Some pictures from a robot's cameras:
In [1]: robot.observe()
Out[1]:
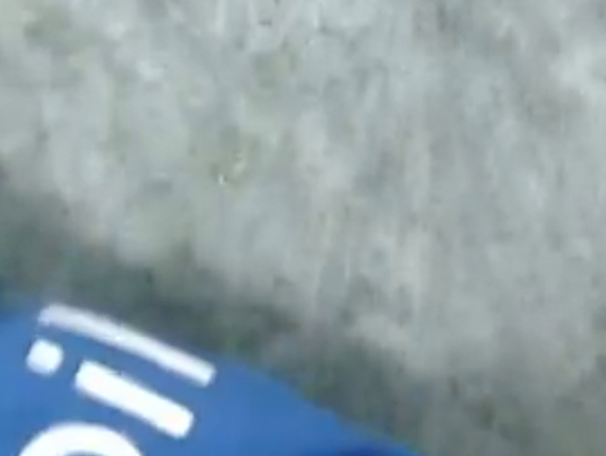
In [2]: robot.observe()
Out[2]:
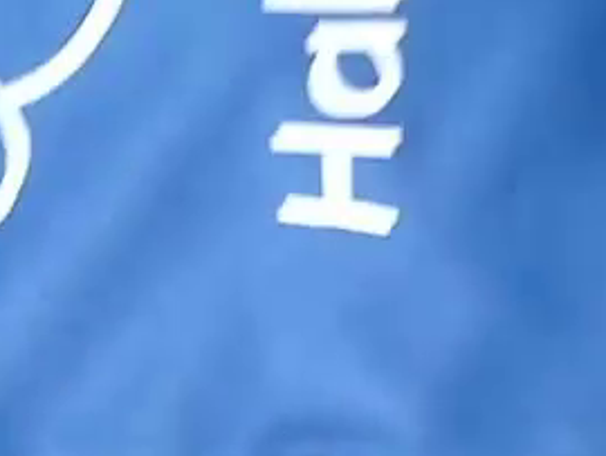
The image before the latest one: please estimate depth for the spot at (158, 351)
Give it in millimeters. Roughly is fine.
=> 124 millimetres
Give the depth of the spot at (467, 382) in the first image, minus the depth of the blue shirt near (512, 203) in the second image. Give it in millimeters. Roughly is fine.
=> -46 millimetres
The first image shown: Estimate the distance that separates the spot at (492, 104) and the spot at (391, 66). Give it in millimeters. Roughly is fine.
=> 13 millimetres
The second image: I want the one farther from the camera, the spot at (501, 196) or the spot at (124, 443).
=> the spot at (124, 443)
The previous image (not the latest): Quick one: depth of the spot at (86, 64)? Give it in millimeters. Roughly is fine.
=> 125 millimetres
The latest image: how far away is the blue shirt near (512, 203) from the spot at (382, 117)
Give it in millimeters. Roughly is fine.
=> 27 millimetres
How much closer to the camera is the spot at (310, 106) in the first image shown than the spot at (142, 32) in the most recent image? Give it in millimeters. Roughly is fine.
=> 52 millimetres
